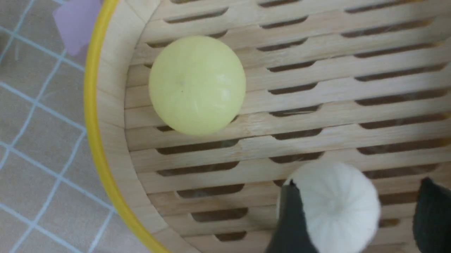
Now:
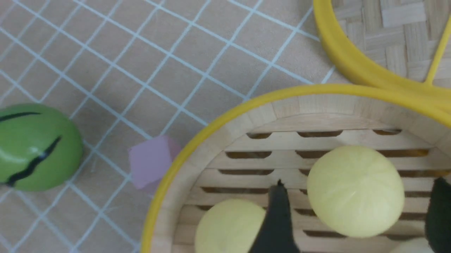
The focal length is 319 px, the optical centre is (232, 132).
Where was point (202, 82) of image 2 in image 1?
out of view
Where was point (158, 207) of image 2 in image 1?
[97, 56]
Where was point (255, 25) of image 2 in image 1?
out of view
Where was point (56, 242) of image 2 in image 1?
out of view
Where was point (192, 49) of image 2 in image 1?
out of view
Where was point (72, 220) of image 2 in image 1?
[3, 116]
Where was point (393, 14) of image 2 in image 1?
out of view
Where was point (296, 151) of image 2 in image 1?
out of view
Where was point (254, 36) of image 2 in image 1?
out of view
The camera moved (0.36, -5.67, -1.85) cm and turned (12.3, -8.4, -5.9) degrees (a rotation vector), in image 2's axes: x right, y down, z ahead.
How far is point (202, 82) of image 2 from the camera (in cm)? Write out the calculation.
Same point in image 1: out of view, so can't triangulate
Depth ≈ 32.1 cm
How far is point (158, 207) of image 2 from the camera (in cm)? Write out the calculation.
Same point in image 1: (97, 56)
Lens distortion: small
With the camera's turn undone = (97, 56) rotated by (-12.3, 8.4, 5.9) degrees = (157, 118)
Shift in y = 118 − 207 = -89 px
Pixels from centre = 118 − 132 = -14 px
Depth = (focal length × move down − pixels from centre × move ahead) / shift = (319 × (-5.67) − (-14) × (-1.85)) / (-89) = (-1808.73 − 25.9) / (-89) = -1834.63 / (-89) = 20.6 cm
